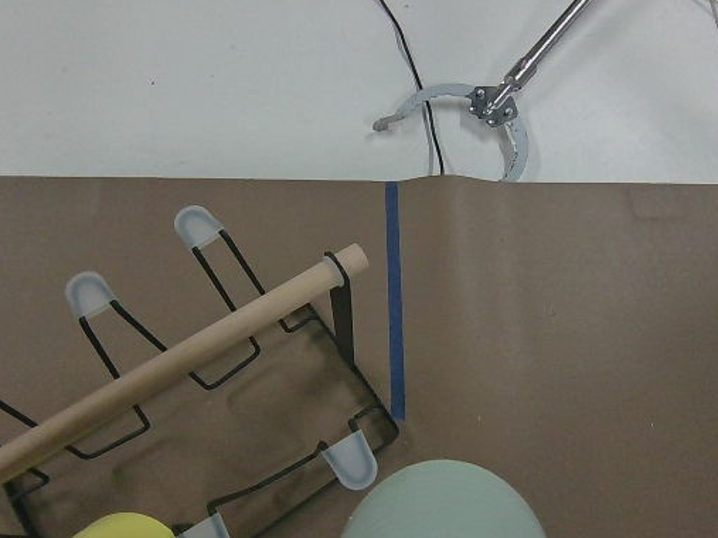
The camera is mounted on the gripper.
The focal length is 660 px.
Give me the direct distance from the spot at (258, 259) to the spot at (470, 218). Report lengths in cm. Just the number. -> 17.1
Tell me whether the spot at (138, 87) is closer to the camera than the spot at (186, 344). Return a boolean. -> false
Could you estimate how far the spot at (470, 218) is from the camera? Report lengths in cm. Just the number. -> 52.6
Determine whether the spot at (327, 472) or the spot at (574, 78) is closer to the camera. -> spot at (327, 472)
depth of the spot at (258, 259)
Report lengths in cm. Just the number. -> 51.1
